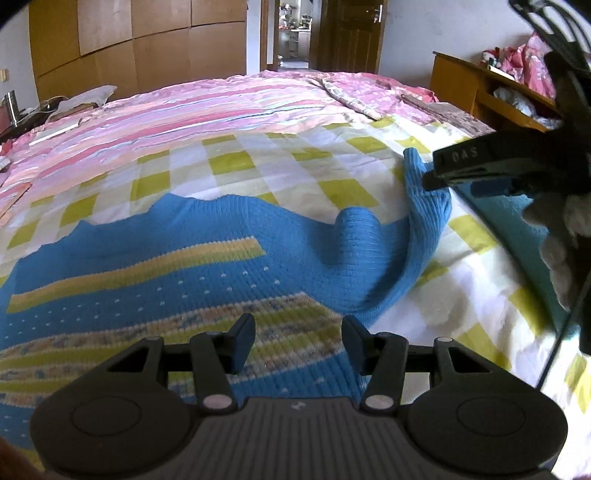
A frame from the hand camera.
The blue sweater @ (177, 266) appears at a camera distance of 9 inches.
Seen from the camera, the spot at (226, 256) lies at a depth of 9 inches.
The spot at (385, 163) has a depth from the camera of 15 inches.
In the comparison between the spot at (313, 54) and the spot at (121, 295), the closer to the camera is the spot at (121, 295).
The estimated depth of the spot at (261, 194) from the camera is 12 inches.
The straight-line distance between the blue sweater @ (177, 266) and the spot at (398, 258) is 7 inches.
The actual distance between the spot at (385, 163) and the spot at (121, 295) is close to 14 inches.
